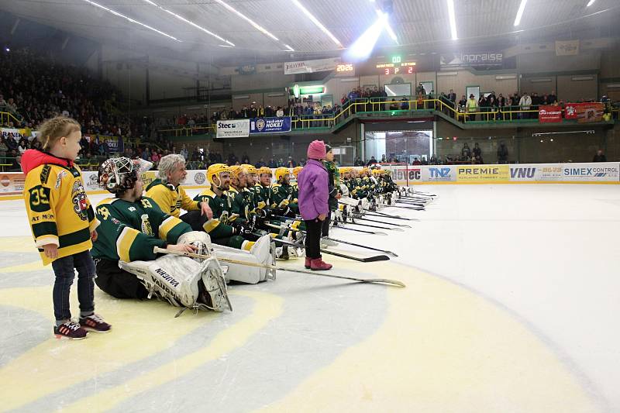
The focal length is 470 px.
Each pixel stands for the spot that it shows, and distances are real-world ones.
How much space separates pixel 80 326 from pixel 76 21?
23.7 meters

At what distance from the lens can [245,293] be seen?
3.98 meters

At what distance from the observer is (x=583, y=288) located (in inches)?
155

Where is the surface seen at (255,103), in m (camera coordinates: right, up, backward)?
(-3.51, 6.62, -30.05)

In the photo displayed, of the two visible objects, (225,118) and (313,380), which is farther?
(225,118)

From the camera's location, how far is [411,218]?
373 inches

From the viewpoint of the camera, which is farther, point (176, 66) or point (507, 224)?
point (176, 66)

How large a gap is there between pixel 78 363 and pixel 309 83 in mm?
27973

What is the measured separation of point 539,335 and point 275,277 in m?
2.34

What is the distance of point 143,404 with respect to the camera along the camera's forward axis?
2.10m

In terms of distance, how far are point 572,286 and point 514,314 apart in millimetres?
1087

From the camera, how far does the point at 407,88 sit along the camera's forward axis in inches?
1089

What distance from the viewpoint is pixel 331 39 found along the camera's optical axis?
78.5 ft

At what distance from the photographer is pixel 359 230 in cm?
753

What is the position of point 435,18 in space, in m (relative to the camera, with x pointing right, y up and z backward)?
(5.51, 8.29, -20.59)

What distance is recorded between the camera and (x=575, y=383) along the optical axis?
7.32 feet

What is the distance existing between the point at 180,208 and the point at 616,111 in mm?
25835

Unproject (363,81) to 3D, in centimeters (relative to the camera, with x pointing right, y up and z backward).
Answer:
(318, 747, -2800)

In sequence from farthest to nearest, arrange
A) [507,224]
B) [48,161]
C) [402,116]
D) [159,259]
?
[402,116]
[507,224]
[159,259]
[48,161]

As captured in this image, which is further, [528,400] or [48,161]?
[48,161]

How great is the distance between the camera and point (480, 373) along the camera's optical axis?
2.35 meters

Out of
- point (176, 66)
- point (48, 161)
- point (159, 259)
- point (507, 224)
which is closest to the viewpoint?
point (48, 161)

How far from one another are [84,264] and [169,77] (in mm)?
30448
